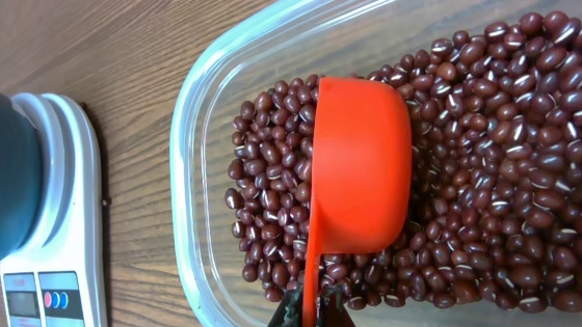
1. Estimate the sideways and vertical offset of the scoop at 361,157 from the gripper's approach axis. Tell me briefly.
Go 1.1 cm right and 3.9 cm up.
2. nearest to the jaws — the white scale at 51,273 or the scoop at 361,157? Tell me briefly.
Should be the scoop.
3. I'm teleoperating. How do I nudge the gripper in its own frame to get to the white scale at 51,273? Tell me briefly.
Move 22.7 cm left, 11.3 cm down and 15.1 cm forward.
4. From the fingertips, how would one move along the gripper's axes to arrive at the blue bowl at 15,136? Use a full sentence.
The move is 21.8 cm left, 0.4 cm up and 15.8 cm forward.
